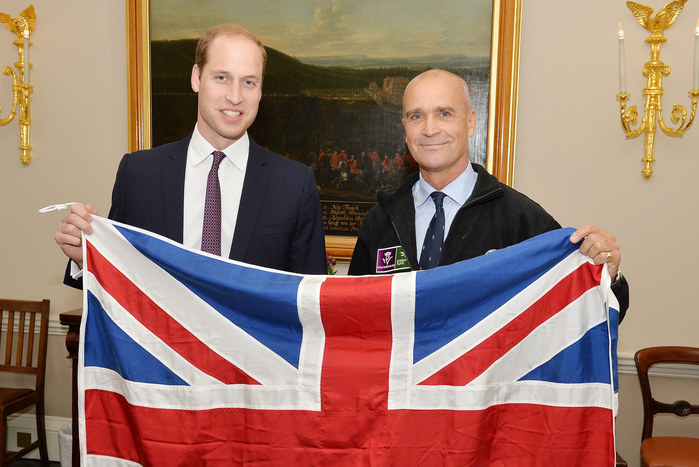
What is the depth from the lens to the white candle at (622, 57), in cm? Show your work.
Edges: (620, 22), (623, 92)
Actual size parallel to the image plane ≈ 36.2 cm
Size in pixels = √((623 − 620)² + (92 − 22)²) = 70 px
Focal length ≈ 510 px
Depth = focal length × actual size ÷ size in pixels = 510 × 36.2 ÷ 70 = 263.7 cm
